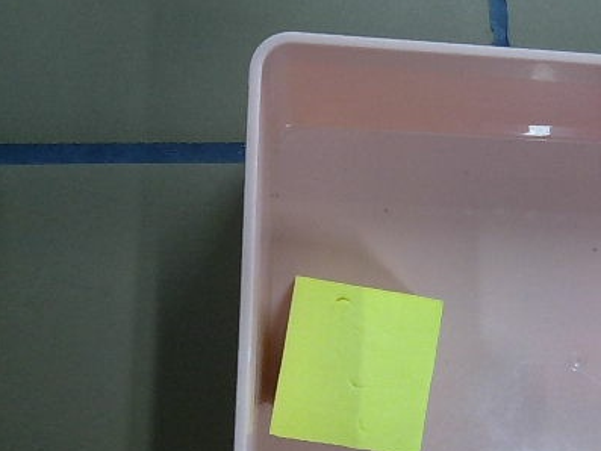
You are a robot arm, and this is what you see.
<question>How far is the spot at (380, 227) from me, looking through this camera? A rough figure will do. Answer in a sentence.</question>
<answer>The camera is 35 cm from the spot at (380, 227).</answer>
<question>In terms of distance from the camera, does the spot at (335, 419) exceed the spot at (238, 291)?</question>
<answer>no</answer>
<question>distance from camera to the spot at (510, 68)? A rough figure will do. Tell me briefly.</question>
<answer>Looks like 27 cm.</answer>
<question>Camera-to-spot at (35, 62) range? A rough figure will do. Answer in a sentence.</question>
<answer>It's roughly 35 cm from the lens.</answer>
